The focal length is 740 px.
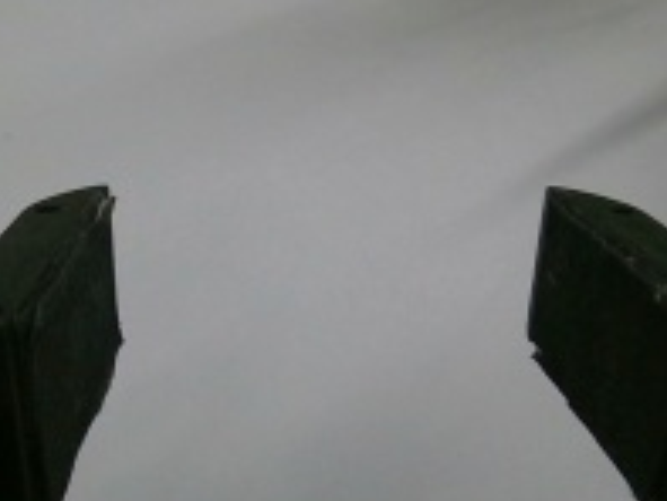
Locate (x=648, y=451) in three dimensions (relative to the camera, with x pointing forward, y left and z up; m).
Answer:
(0.084, -0.035, -0.022)

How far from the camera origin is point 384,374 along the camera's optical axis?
204mm

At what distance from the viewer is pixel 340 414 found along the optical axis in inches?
7.63

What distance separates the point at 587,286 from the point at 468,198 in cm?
16.7

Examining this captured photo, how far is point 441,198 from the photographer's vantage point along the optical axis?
25.9 cm

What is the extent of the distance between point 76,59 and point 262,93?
0.08 m

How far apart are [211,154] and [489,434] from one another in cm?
13.7

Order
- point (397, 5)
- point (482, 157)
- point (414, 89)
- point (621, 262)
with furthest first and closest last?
point (397, 5) > point (414, 89) > point (482, 157) > point (621, 262)

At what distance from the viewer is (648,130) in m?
0.30

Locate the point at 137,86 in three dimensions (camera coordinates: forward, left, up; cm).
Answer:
(28.9, 7.9, 6.6)

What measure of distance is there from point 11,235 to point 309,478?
114 millimetres

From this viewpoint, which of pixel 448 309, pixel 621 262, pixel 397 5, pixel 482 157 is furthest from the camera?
pixel 397 5

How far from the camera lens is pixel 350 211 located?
0.819 ft

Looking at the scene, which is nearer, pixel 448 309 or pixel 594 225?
pixel 594 225

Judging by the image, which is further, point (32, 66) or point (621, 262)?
point (32, 66)

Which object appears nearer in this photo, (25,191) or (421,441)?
(421,441)

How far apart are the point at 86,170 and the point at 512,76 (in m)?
0.18

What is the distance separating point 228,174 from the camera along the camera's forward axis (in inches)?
10.12

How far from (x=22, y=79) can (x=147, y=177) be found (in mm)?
83

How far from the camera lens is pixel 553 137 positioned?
29.0 centimetres

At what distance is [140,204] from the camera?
242 mm

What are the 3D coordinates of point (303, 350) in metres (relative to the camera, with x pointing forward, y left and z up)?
(0.207, 0.009, -0.028)

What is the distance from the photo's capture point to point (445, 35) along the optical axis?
33.8cm
